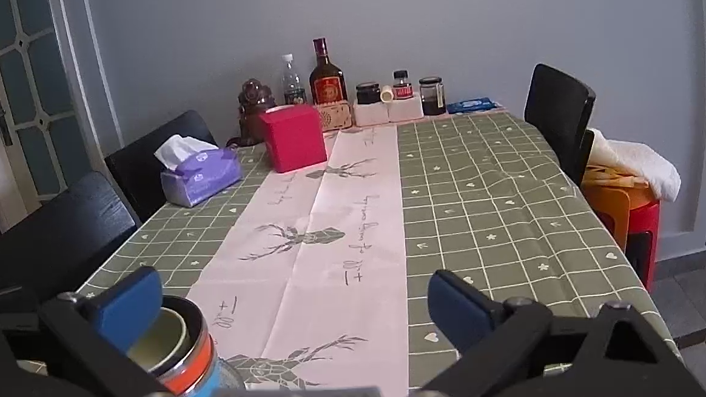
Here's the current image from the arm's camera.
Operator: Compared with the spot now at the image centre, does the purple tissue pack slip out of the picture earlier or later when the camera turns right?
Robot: earlier
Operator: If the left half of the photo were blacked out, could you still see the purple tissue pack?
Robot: no
